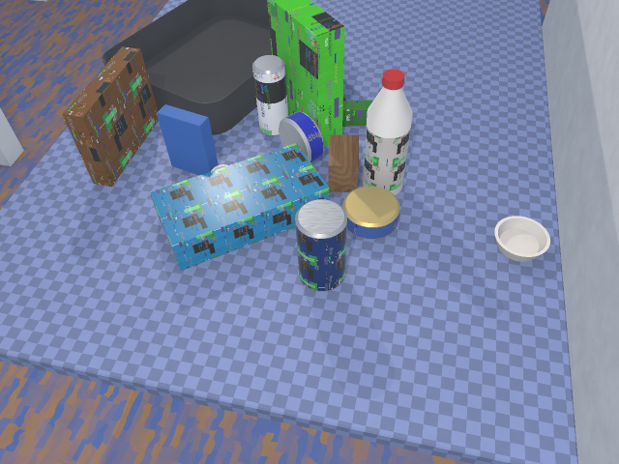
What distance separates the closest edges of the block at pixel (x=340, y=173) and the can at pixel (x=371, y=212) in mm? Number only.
19

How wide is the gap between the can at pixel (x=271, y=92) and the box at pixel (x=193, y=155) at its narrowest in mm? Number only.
115

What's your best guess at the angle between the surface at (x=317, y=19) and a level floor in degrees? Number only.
0

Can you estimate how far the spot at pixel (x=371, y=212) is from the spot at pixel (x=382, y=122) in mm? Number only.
131

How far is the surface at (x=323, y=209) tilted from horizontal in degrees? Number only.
0

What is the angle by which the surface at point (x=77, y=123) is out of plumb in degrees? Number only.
0

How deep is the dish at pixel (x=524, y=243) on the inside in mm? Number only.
16

